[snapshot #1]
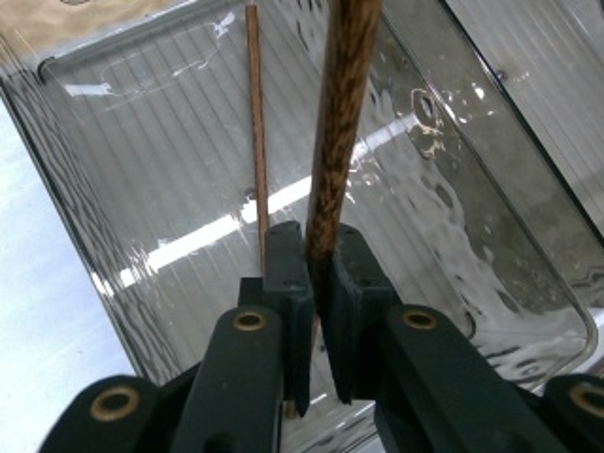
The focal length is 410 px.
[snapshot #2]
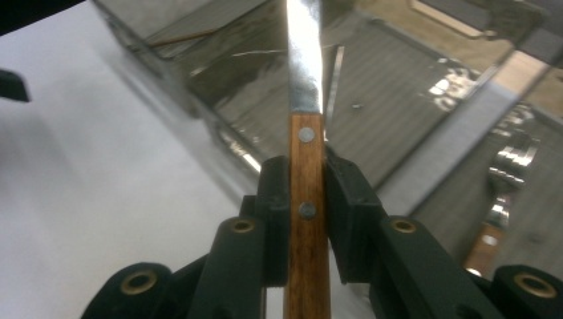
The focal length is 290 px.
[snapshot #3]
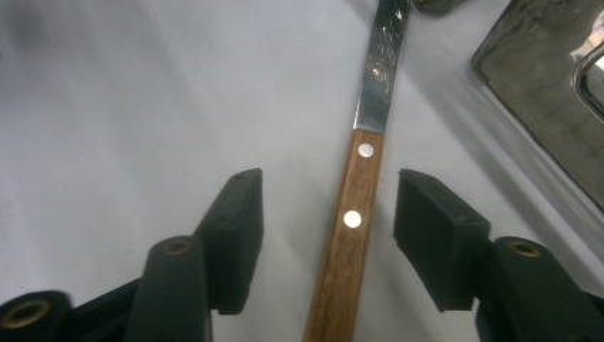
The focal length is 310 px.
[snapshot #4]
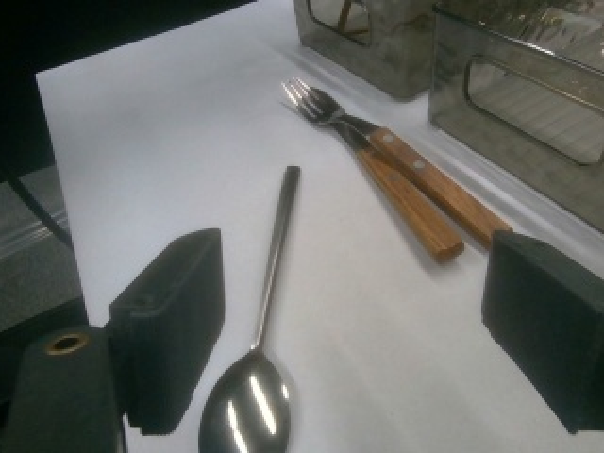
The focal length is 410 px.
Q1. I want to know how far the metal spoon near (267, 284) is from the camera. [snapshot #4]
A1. The depth is 21.1cm.

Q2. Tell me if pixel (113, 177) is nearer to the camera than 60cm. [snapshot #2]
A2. Yes

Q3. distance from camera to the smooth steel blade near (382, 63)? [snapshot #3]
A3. About 14.1cm from the camera.

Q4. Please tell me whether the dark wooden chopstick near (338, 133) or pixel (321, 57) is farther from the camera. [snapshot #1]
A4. pixel (321, 57)

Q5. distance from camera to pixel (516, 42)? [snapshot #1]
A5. About 27.9cm from the camera.

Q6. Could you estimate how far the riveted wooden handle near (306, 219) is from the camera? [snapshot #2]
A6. Around 8.4cm.

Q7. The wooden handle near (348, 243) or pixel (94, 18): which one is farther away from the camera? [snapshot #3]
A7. The farther one is pixel (94, 18).

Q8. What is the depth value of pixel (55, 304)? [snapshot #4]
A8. It's about 105.6cm away.

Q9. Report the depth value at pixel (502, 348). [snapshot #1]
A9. Pixel (502, 348) sits about 20.8cm away.

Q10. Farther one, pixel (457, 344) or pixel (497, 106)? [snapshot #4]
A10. My answer is pixel (497, 106).

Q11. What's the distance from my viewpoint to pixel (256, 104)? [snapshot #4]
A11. Estimated at 33.0cm.

